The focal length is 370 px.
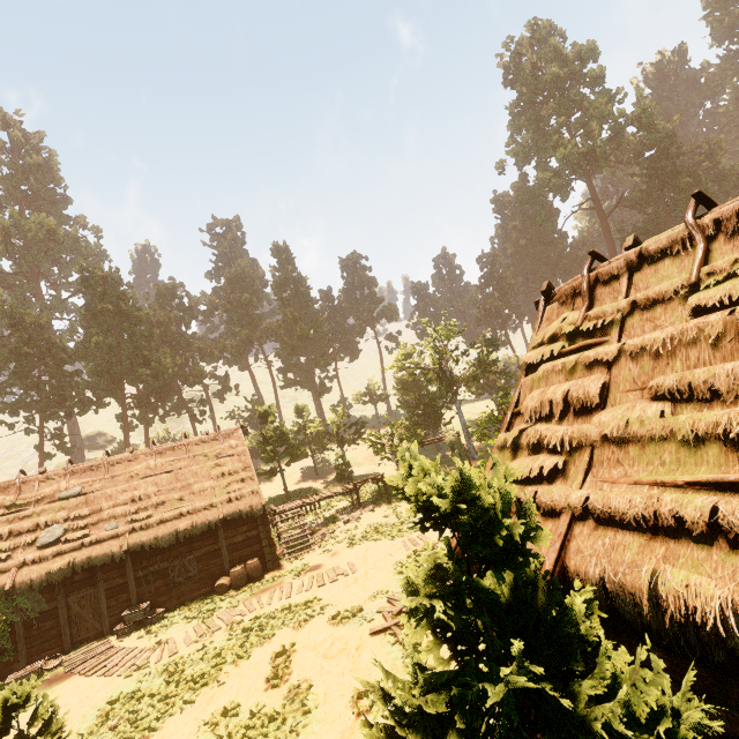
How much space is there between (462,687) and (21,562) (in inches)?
823

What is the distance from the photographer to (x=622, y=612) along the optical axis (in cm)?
427

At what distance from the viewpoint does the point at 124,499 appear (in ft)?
61.1

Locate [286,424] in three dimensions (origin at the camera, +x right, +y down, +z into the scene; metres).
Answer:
(-16.53, 10.98, 74.00)

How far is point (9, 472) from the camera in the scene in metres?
67.4

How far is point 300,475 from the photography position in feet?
149

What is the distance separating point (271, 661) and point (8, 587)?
477 inches

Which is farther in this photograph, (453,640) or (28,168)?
(28,168)

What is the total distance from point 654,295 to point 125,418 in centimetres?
5024

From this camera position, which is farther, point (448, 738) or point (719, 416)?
point (719, 416)

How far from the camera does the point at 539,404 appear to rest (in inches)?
273

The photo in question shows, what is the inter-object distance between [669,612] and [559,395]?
3593 mm

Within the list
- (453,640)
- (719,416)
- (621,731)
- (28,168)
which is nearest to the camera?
(621,731)

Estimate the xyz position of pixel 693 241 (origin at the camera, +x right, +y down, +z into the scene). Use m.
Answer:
(5.34, -2.10, 6.09)

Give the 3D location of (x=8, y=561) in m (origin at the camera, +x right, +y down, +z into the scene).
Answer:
(-15.29, 8.15, 15.66)

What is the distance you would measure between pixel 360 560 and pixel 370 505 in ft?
27.1

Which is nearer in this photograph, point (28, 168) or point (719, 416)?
point (719, 416)

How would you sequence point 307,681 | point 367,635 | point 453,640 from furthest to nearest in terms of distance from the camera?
point 367,635, point 307,681, point 453,640

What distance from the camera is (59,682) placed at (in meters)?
13.1

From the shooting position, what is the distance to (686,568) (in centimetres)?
378

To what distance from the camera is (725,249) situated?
18.3 ft

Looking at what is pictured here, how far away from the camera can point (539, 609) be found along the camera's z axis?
3.81 meters

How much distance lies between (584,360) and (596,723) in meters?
5.24
